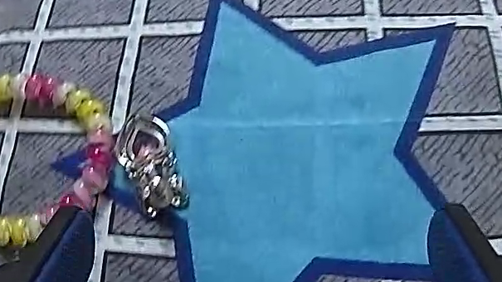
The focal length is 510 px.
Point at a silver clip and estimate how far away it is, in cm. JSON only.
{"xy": [145, 155], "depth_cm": 15.3}
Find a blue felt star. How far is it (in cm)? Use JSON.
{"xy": [293, 140], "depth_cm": 15.4}
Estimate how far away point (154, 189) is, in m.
0.15
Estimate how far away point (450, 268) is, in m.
0.10
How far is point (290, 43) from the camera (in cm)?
17.2
